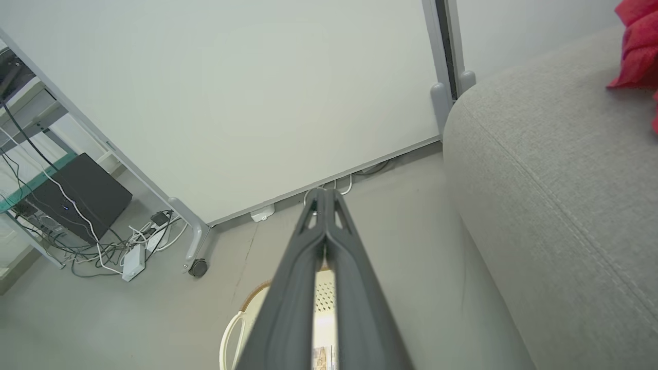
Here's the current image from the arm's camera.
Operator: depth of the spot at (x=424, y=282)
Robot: 554 millimeters
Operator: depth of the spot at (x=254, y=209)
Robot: 955 millimeters
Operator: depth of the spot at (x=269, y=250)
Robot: 846 millimeters
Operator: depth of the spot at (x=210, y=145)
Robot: 784 millimeters
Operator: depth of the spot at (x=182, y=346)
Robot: 704 millimeters
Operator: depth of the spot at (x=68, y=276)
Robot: 1411 millimeters
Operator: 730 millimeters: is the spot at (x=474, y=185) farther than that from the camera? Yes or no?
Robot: no
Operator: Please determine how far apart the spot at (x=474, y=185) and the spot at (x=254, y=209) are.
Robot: 781 millimeters
